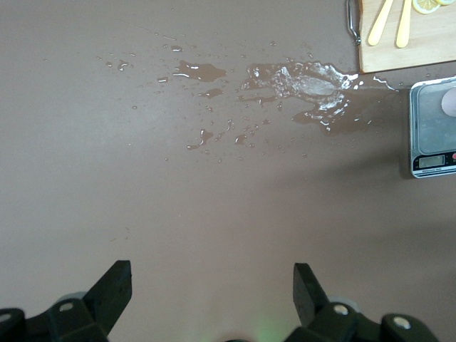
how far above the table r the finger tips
45.9 centimetres
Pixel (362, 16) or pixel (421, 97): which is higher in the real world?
Pixel (421, 97)
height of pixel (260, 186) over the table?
0.0 centimetres
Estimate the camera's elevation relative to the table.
60.8 centimetres
